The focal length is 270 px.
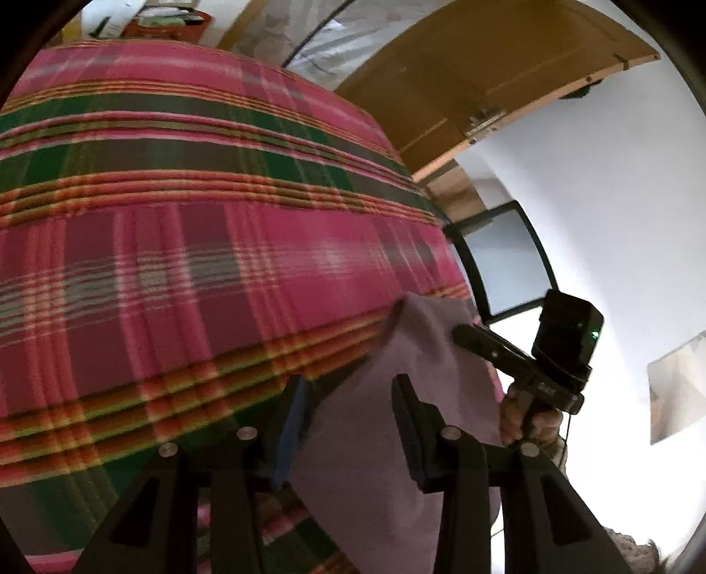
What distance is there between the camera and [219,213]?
0.156 metres

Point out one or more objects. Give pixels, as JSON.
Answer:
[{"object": "mauve garment", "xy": [397, 442]}]

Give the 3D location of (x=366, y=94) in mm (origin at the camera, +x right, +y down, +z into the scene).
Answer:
(86, -1150, 1104)

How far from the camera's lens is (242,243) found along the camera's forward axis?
0.532 feet

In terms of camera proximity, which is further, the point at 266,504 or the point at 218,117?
the point at 218,117

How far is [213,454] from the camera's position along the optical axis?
6.9cm

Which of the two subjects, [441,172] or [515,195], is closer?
[515,195]

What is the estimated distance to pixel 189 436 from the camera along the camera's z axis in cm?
10.3

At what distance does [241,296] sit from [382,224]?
204 mm

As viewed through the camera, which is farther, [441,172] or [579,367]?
[441,172]

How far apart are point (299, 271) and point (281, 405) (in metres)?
0.114

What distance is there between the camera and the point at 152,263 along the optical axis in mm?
116

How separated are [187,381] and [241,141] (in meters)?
0.199

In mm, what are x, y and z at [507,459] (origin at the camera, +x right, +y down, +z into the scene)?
(49, 47, 65)

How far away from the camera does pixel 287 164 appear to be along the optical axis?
0.221 m

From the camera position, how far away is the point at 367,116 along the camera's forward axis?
0.459 meters

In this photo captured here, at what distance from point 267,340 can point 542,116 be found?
137.8 cm

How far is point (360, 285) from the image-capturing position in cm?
23.2
